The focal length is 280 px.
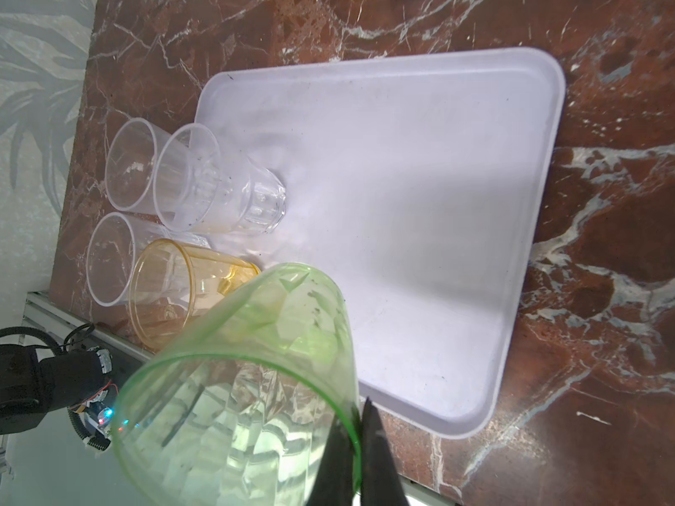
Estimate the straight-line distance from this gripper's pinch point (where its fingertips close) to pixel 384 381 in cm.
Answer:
15.5

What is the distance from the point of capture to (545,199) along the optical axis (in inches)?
7.72

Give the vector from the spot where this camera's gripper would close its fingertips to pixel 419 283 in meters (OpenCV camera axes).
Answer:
(0.063, -0.028, 0.136)

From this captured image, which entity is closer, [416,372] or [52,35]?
[416,372]

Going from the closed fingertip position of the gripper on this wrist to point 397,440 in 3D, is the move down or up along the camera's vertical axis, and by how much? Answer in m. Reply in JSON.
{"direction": "down", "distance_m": 0.093}

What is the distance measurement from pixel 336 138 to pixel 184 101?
26.0 cm

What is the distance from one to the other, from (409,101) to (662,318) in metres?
0.227

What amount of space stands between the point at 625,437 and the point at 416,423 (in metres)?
0.127

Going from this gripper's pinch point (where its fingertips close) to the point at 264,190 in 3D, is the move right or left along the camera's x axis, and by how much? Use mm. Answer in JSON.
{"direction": "left", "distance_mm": 73}

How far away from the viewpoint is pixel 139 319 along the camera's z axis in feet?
0.824

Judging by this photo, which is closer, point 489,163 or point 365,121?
point 489,163

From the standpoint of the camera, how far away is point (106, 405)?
16.56 inches

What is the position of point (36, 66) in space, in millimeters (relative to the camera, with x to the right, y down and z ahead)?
(-559, -327, 565)

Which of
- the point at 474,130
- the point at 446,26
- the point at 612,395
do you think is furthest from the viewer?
the point at 446,26

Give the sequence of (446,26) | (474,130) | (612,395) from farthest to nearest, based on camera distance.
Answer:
(446,26)
(474,130)
(612,395)

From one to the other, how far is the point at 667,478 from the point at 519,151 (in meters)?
0.207

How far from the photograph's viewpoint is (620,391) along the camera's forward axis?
0.551ft

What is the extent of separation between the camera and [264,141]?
32.5 cm

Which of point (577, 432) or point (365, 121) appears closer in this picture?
point (577, 432)

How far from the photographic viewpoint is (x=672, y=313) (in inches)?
6.30

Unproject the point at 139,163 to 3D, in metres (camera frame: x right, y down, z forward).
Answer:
(-0.198, -0.085, 0.299)

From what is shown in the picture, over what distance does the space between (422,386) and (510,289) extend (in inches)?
3.80

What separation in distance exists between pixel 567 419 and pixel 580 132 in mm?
182

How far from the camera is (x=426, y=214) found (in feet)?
0.761

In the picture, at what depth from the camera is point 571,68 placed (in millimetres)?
195

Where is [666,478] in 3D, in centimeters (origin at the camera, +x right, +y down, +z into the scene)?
(19.2, 12.3, 15.5)

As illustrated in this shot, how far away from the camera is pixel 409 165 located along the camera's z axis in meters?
0.243
